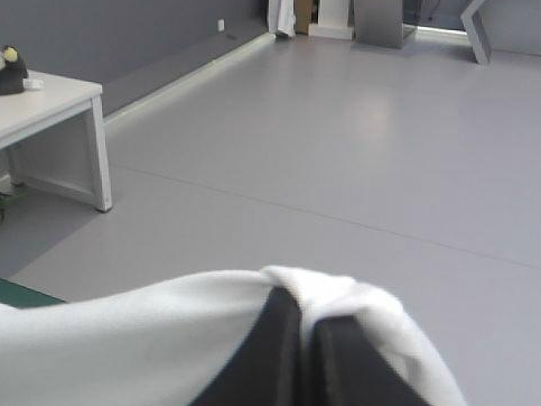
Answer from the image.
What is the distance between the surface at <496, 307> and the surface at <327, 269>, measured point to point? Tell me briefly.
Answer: roughly 2.0 feet
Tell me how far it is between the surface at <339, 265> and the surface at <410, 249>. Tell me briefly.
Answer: About 1.0 feet apart.
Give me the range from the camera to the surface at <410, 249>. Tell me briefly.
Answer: Roughly 7.2 feet.
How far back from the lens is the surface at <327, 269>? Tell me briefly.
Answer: Close to 6.8 feet.
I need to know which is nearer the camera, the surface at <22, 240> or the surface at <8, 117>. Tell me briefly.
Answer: The surface at <8, 117>, I think.
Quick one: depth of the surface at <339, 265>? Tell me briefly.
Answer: Close to 6.9 feet.
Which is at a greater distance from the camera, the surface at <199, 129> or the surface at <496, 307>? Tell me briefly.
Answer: the surface at <199, 129>
